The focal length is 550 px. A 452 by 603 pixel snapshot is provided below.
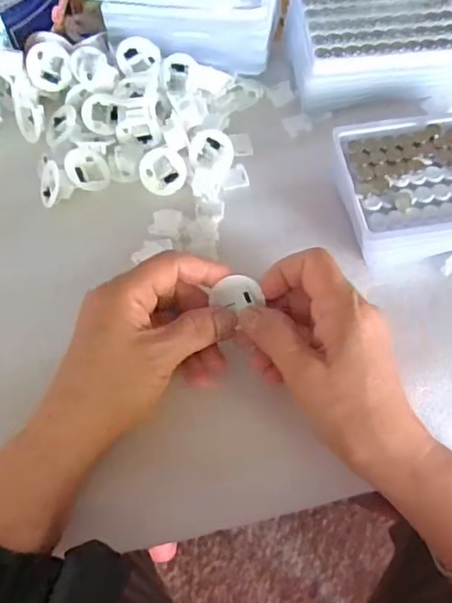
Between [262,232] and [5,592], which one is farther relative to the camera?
[262,232]

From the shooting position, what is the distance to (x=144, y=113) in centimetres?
41.3

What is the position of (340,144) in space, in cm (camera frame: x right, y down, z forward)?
(7.8, -10.7, 38.2)

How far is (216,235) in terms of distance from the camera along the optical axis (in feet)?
1.278

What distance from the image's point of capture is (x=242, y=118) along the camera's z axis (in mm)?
444

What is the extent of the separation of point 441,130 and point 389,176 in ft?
0.182

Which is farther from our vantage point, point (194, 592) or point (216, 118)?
point (194, 592)

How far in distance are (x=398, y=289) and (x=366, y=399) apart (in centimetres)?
11.6

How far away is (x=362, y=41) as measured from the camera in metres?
0.429

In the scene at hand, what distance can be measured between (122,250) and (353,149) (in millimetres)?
183

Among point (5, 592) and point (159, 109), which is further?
point (159, 109)

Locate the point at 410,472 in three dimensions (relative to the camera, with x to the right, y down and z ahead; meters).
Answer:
(0.092, 0.086, 0.269)

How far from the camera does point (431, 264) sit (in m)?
0.373

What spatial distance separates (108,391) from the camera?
28.0cm

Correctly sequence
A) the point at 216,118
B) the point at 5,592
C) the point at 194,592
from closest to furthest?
1. the point at 5,592
2. the point at 216,118
3. the point at 194,592

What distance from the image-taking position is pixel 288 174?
0.415m

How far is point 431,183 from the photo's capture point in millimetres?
370

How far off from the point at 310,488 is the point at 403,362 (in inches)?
3.87

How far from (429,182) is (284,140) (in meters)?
0.118

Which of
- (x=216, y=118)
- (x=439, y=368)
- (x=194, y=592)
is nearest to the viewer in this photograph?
(x=439, y=368)

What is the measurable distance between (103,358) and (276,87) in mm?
289

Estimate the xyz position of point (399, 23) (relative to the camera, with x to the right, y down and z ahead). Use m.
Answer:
(0.134, -0.214, 0.439)

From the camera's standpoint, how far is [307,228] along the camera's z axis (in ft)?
1.282
